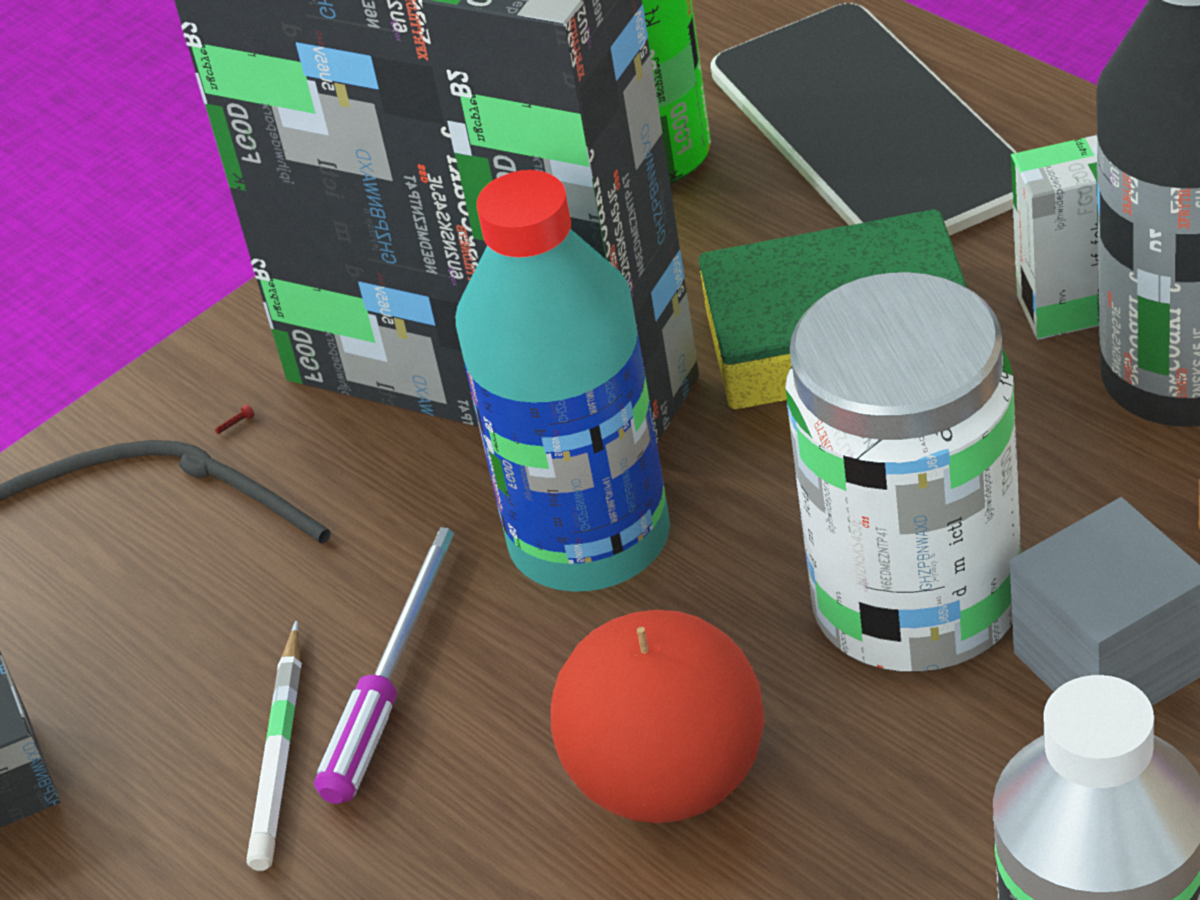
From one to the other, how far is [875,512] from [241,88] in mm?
287

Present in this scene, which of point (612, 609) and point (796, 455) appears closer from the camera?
point (796, 455)

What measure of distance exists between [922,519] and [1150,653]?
0.091 metres

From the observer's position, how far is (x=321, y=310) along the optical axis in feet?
3.496

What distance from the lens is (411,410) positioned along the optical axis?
108.5 centimetres

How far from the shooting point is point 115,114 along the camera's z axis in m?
2.393

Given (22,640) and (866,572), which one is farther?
(22,640)

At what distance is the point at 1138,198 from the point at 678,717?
25.0 centimetres

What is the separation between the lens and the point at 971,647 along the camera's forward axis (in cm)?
94.1

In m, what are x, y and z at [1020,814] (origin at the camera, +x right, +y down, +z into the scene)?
(0.120, 0.104, 0.778)

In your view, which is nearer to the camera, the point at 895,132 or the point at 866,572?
the point at 866,572

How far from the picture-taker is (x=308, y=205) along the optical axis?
3.363 feet

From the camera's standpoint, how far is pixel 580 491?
0.966 meters

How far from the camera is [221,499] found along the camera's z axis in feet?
3.489

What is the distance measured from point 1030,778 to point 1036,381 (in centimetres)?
29.9

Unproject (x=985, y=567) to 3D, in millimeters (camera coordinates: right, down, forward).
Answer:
(130, 40, 920)

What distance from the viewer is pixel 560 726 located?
35.27 inches
